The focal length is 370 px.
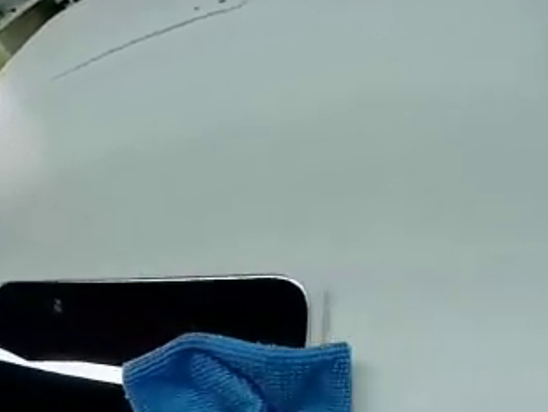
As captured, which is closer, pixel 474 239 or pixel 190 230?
pixel 474 239

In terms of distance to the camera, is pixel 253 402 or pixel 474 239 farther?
pixel 474 239

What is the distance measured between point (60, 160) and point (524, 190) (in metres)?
0.34

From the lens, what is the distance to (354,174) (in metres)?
0.19

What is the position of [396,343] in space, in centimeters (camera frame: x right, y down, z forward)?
(4.9, 5.2, 13.2)

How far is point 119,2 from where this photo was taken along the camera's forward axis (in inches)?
24.52

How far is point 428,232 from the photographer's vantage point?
15.7 centimetres

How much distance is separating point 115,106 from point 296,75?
17.1 cm

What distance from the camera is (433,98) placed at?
0.21 meters

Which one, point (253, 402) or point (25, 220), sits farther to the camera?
point (25, 220)

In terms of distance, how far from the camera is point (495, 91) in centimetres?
20.0

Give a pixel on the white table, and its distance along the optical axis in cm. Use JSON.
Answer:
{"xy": [428, 147], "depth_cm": 18.6}

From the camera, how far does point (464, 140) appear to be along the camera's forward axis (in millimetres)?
183

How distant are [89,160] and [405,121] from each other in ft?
0.77

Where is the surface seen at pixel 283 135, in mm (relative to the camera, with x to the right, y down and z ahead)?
(6, -42, 221)

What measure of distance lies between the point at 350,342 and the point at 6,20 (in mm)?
4314

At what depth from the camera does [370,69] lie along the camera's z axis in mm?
240

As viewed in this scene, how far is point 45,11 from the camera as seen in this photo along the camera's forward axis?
122.63 inches
